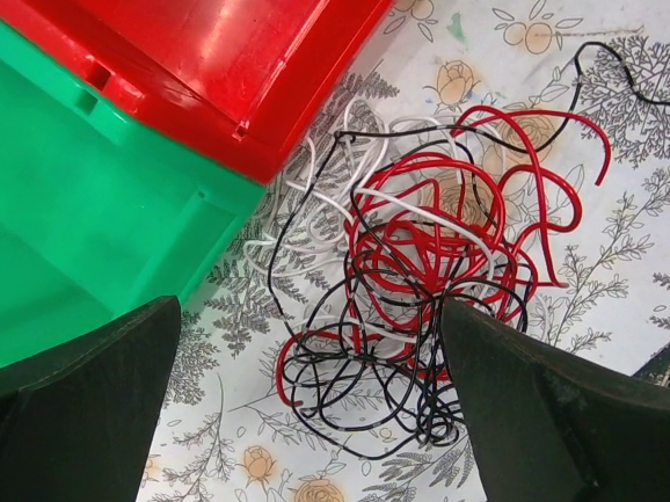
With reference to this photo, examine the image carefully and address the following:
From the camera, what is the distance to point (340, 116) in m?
0.214

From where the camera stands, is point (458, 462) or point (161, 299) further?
point (458, 462)

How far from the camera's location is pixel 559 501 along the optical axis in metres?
0.081

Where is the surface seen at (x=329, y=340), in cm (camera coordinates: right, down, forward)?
(-0.3, 4.6, 23.2)

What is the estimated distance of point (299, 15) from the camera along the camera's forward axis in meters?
0.207

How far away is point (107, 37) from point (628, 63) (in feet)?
0.726

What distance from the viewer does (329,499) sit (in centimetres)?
24.8

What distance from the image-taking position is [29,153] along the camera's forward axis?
23.1 cm

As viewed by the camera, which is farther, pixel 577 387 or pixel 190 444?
pixel 190 444

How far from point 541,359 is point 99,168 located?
0.222 meters

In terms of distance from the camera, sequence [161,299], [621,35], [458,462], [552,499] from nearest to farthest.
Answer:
1. [552,499]
2. [161,299]
3. [621,35]
4. [458,462]

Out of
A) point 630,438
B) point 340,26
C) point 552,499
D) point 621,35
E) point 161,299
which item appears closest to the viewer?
point 630,438

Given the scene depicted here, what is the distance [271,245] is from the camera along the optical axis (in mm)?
228

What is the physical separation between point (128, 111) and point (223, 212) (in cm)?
5.6

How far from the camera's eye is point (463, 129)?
205 mm

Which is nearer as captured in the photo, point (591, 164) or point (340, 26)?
point (340, 26)

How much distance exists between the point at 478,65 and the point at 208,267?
15.0 centimetres

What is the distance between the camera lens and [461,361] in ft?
0.435

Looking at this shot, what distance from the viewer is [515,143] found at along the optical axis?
0.208 metres

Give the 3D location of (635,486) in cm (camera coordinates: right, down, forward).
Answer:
(4.1, 3.2, 6.3)

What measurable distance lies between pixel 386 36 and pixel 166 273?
144 millimetres

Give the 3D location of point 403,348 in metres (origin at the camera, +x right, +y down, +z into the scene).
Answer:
(0.034, 0.048, 0.223)

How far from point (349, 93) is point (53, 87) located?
0.121m
